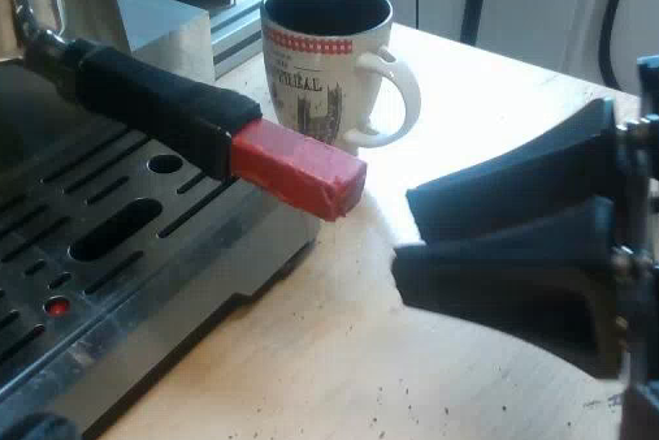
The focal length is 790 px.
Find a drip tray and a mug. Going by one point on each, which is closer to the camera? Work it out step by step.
Drip tray: at (50, 288), depth ~ 36.2 cm
Mug: at (328, 56), depth ~ 47.1 cm
Comparison: 36.2 < 47.1
Closer to the camera: drip tray
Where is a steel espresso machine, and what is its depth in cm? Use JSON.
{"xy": [70, 253], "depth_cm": 38.1}
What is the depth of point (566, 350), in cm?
23.3
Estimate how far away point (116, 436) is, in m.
0.362
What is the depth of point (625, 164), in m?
0.235
